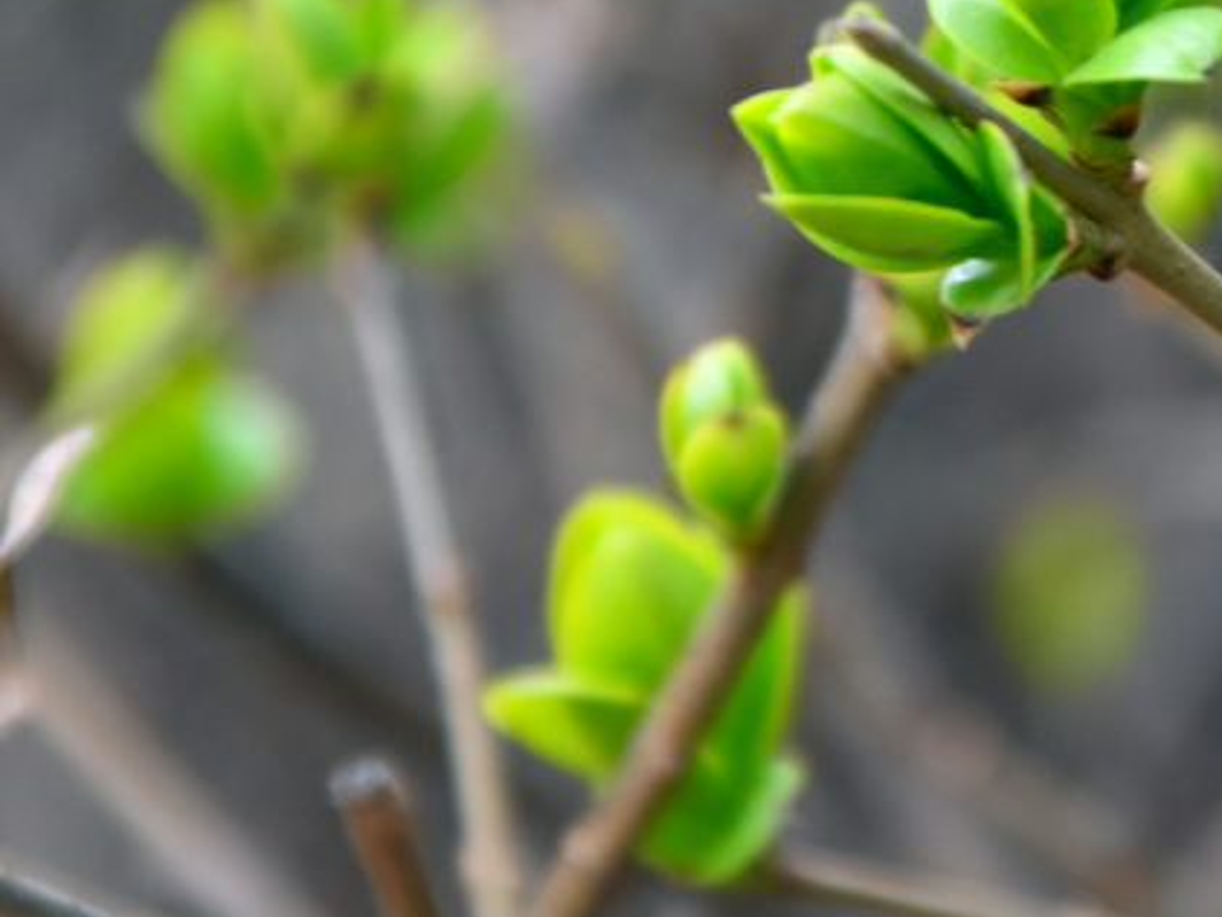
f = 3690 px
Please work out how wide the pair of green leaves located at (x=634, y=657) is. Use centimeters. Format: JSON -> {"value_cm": 1.8}
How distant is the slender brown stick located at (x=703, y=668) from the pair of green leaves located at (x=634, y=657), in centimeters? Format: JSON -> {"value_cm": 1.3}
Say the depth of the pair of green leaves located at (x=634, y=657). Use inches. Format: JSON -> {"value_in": 8.4}
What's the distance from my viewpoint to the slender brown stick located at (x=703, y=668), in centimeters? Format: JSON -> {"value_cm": 20.2}
